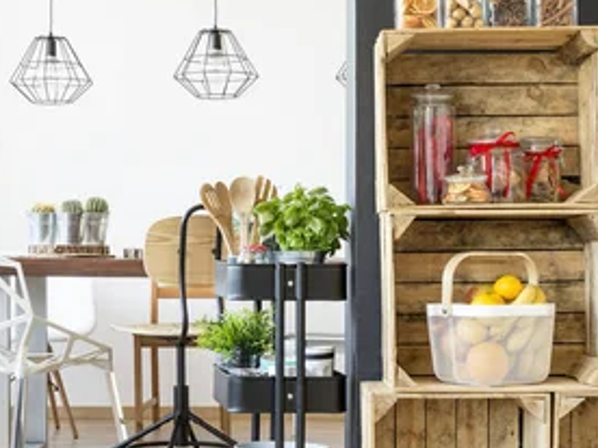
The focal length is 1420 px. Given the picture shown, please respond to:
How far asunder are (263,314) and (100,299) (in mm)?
3085

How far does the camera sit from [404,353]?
3.40 m

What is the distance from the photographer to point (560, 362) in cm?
338

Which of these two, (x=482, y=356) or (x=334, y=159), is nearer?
(x=482, y=356)

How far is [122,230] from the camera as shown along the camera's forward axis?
669 centimetres

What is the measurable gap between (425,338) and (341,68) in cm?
345

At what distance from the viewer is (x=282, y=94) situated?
670 cm

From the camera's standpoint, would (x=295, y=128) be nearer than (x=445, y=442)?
No

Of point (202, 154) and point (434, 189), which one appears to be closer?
point (434, 189)

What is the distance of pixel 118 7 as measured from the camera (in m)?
6.73

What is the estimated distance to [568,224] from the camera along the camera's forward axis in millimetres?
3380

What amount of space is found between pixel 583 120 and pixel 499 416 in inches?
29.0

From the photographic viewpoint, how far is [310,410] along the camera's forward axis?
11.5 feet

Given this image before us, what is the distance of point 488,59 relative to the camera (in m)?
3.40

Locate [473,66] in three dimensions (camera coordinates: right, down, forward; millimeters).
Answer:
(417, -378, 3398)

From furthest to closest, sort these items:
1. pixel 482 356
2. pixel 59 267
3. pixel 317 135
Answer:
pixel 317 135, pixel 59 267, pixel 482 356

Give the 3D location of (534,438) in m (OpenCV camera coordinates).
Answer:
(0.55, 0.50, 3.28)

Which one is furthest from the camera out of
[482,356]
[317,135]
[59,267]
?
[317,135]

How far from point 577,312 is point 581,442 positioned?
312 millimetres

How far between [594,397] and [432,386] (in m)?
0.39

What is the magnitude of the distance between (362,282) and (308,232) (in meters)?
0.18

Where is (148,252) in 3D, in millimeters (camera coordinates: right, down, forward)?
(-527, 99, 4978)

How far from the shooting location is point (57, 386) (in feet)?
20.3
